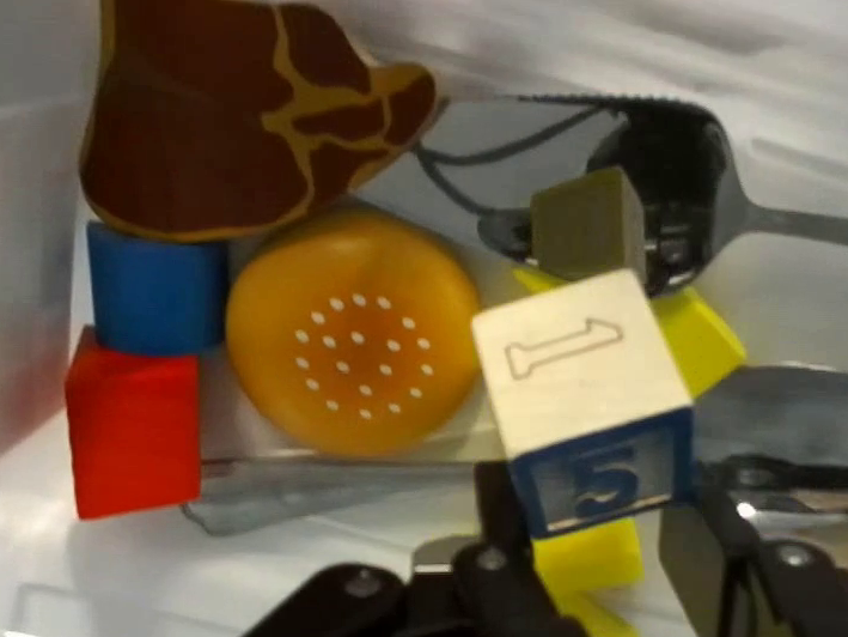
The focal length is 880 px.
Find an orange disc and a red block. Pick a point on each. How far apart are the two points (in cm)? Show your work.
Orange disc: pixel (352, 308), depth ~ 23.1 cm
Red block: pixel (133, 394), depth ~ 23.8 cm
Difference in the image plane ~ 6.4 cm
Depth difference = 23.8 - 23.1 = 0.7 cm
Straight-line distance = sqrt(difference in the image plane**2 + depth difference**2) = sqrt(6.4**2 + 0.7**2) = 6.4 cm
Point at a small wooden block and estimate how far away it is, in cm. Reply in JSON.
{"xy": [591, 400], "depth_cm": 13.9}
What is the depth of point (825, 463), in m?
0.249
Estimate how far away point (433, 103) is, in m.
0.214
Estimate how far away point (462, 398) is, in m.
0.246
